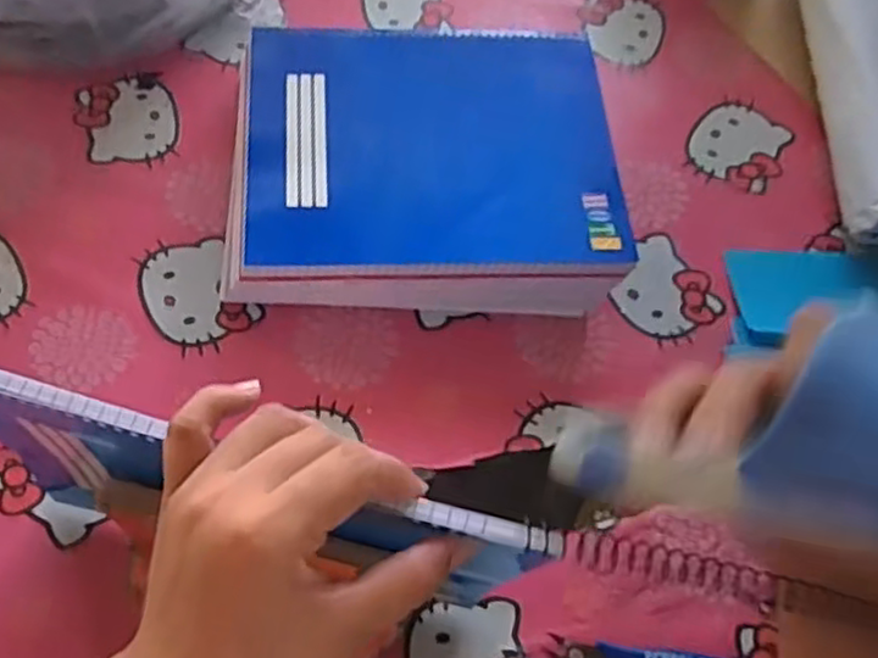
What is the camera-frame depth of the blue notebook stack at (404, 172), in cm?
57.7
